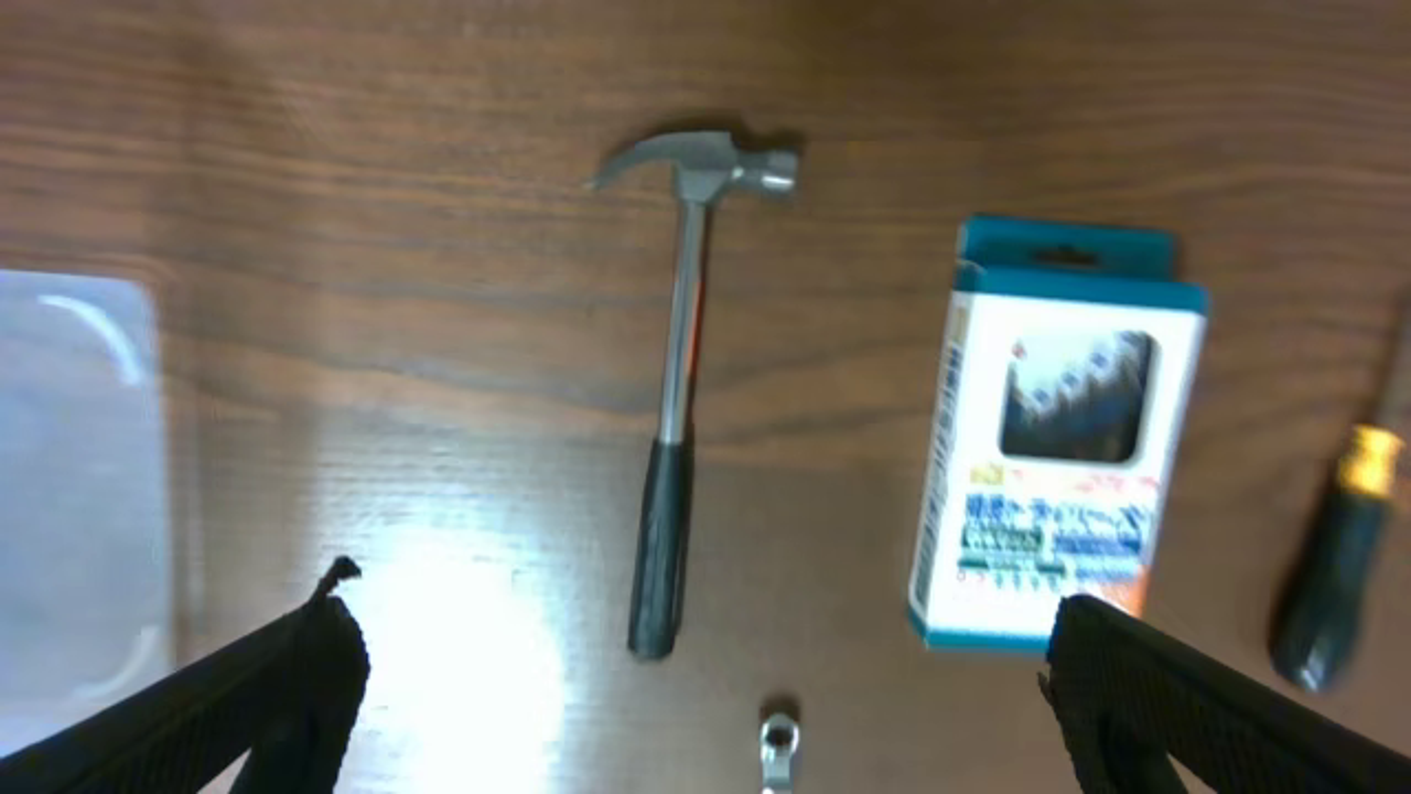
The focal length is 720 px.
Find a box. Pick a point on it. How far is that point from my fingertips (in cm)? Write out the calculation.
Where the fingertips would meet: at (697, 656), depth: about 9.5 cm
Box: at (1074, 327), depth: about 23.1 cm
Ahead = object depth - fingertip depth = 23.1 - 9.5 = 13.6 cm
Right of the fingertips: about 12.2 cm
Down from the fingertips: about -5.6 cm
Distance = sqrt(ahead^2 + right^2 + down^2) = sqrt(13.6^2 + 12.2^2 + (-5.6)^2) = 19.1 cm
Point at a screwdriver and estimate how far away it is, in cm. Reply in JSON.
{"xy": [1319, 605], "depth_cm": 25.9}
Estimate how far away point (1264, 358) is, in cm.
25.7
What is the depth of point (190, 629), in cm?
25.9
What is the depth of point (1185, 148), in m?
0.243
